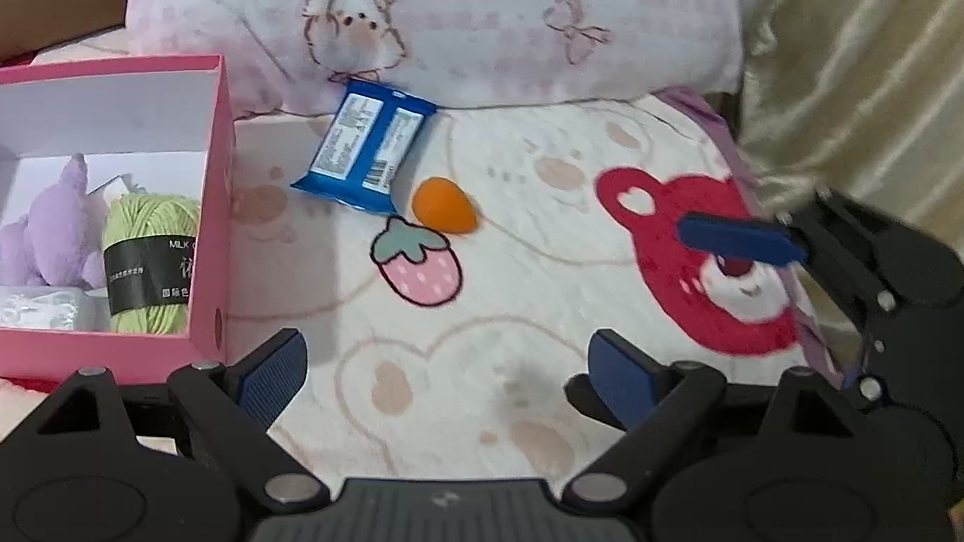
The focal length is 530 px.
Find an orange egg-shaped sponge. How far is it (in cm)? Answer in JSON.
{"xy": [446, 205], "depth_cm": 39.9}
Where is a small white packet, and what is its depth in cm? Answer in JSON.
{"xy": [33, 306], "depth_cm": 28.3}
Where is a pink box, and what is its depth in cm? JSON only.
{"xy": [211, 173], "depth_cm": 29.3}
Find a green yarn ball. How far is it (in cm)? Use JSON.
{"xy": [149, 258], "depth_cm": 27.4}
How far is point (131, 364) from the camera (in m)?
0.252
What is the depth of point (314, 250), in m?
0.387
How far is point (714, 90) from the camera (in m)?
0.578
